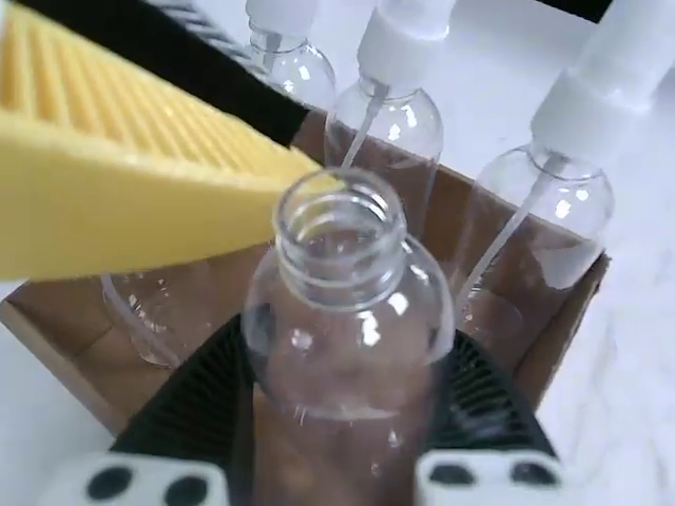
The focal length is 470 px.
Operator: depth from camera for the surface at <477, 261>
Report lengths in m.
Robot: It's about 0.159 m away.
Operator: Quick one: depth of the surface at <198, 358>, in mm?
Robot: Depth: 104 mm.
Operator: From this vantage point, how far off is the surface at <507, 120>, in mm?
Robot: The depth is 301 mm.
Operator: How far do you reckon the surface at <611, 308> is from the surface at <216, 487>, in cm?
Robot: Close to 20.9 cm.
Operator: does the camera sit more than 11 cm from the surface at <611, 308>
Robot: yes
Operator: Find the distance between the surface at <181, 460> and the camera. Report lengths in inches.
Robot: It's roughly 3.1 in from the lens.
